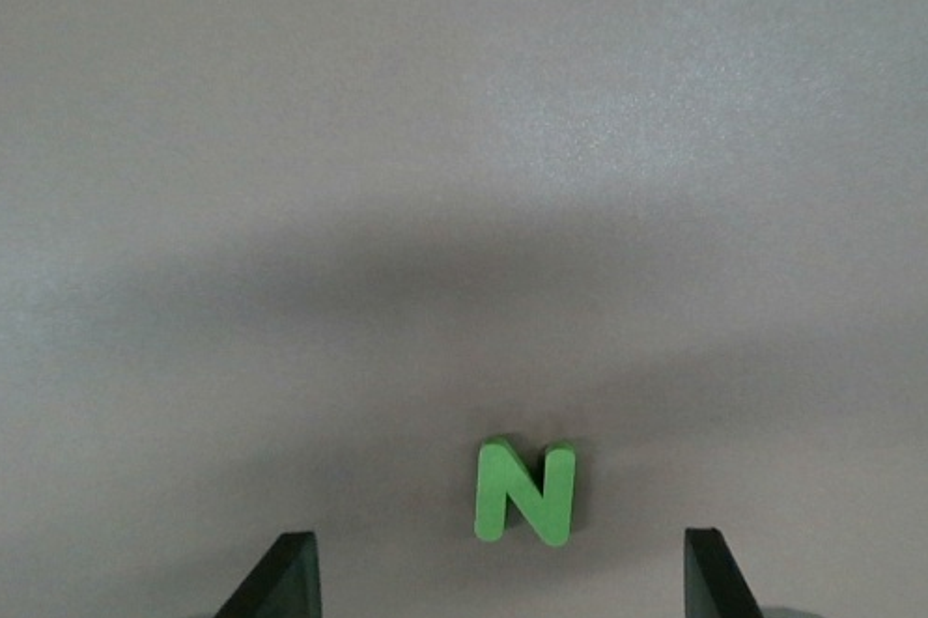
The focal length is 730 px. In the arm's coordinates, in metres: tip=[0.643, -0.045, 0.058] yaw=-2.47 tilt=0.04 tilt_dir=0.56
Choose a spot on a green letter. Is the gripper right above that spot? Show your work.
Green letter: pixel (505, 480)
Where the gripper would land: (518, 459)
Gap right in the picture ~ -0.004 m
Gap up in the picture ~ -0.007 m
Picture right, in the arm's axes = (cos(yaw), sin(yaw)) = (cos(-2.47), sin(-2.47)) = (-0.783, -0.622)
Picture up, in the arm's axes = (-sin(yaw), cos(yaw)) = (0.622, -0.783)
Move = gap right * picture right + gap up * picture up = -0.004 * (-0.783, -0.622) + (-0.007) * (0.622, -0.783) = (-0.001, 0.008) m
Target = tip + move = (0.643, -0.045) + (-0.001, 0.008) = (0.642, -0.037) m
Length of the move = sqrt((-0.001)**2 + 0.008**2) = 0.008 m
Lined up (within 0.02 m)? 0.008 < 0.02, so yes
